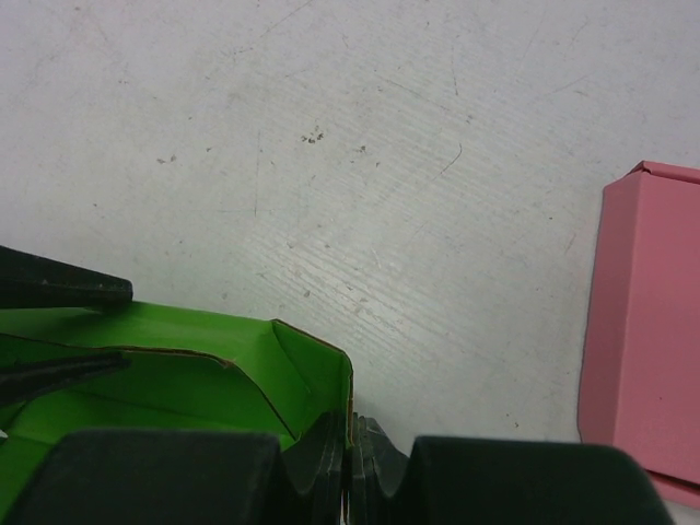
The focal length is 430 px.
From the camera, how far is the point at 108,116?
0.24 meters

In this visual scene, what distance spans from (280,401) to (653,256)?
0.15m

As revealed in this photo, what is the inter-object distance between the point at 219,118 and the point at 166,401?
0.15 metres

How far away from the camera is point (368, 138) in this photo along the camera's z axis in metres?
0.22

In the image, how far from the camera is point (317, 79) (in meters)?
0.24

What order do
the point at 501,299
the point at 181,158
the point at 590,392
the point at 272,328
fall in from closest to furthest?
1. the point at 272,328
2. the point at 590,392
3. the point at 501,299
4. the point at 181,158

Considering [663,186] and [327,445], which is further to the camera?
[663,186]

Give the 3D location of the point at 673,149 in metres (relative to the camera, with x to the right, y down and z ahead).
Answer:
(0.160, -0.055, 0.209)

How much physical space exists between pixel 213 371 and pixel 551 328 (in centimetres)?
14.4

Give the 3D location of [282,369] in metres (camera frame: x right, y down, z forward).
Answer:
(-0.020, 0.033, 0.131)

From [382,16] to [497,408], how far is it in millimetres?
217

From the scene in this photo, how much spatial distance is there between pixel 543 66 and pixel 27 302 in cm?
24.9

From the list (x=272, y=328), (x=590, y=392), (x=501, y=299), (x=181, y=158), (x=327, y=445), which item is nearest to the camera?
(x=327, y=445)

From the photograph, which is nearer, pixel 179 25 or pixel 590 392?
pixel 590 392

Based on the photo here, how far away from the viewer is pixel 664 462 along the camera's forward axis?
149 mm

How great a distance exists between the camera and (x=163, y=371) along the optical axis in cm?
17.2

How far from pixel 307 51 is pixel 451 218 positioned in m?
0.13

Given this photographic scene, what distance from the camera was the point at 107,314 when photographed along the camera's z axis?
0.13 metres

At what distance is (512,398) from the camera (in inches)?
7.16

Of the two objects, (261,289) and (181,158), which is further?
(181,158)

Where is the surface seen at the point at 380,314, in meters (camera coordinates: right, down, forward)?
(0.015, 0.024, 0.196)

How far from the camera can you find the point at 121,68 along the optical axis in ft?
0.81

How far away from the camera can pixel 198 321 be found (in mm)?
132
